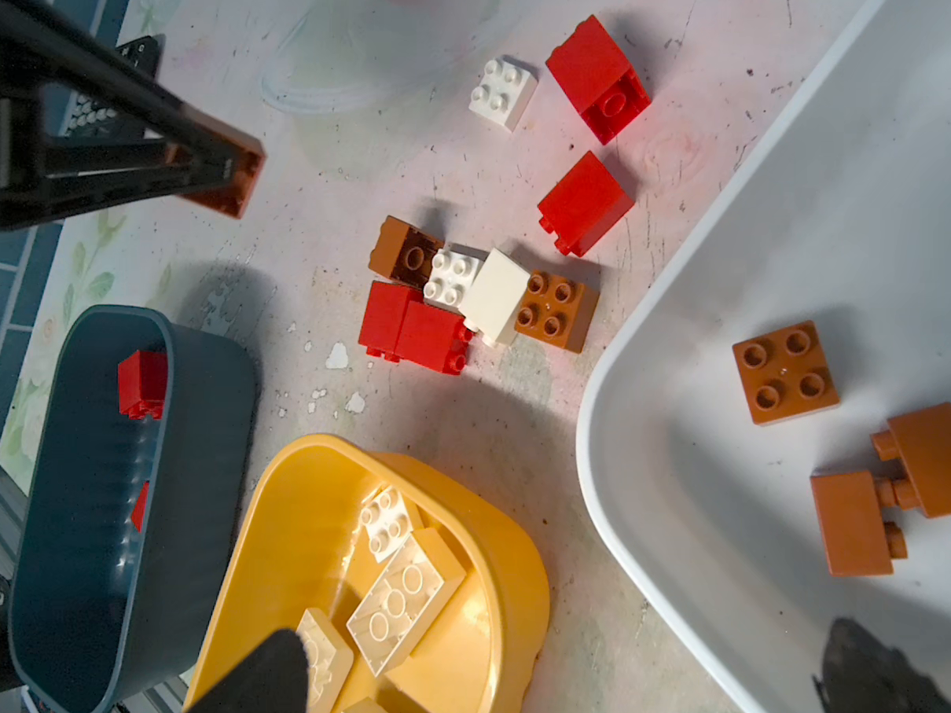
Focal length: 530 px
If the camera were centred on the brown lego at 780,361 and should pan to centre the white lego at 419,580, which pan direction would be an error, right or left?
Right.
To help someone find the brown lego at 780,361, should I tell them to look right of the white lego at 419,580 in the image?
Yes.
